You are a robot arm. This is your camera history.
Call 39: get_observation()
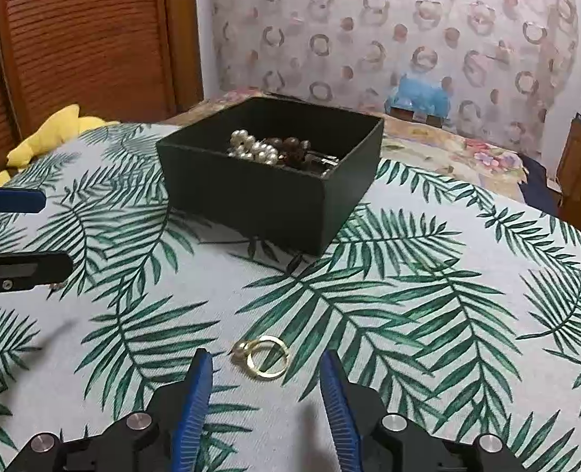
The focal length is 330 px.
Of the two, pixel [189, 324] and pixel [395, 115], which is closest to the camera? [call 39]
Pixel [189, 324] is closest.

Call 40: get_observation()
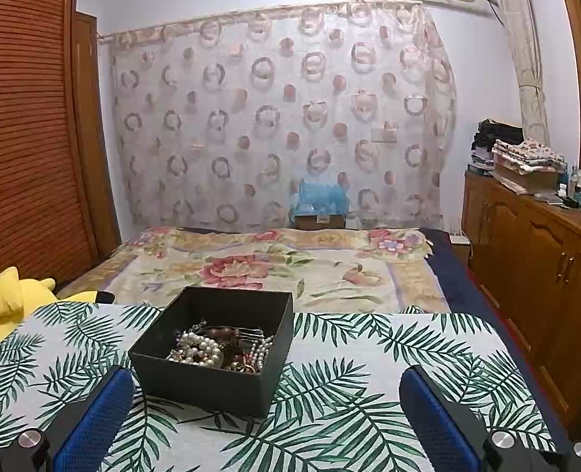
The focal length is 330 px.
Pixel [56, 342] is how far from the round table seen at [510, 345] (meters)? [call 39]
Roughly 0.261 m.

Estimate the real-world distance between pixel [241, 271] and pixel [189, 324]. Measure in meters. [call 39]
About 0.047 m, straight-line.

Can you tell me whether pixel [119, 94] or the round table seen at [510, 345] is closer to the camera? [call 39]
It looks like the round table seen at [510, 345] is nearer.

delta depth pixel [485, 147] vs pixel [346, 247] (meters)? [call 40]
The gap is 0.394 m.

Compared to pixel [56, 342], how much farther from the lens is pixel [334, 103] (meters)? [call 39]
That's about 1.881 m.

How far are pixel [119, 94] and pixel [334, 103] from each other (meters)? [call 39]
1.384 m or so.

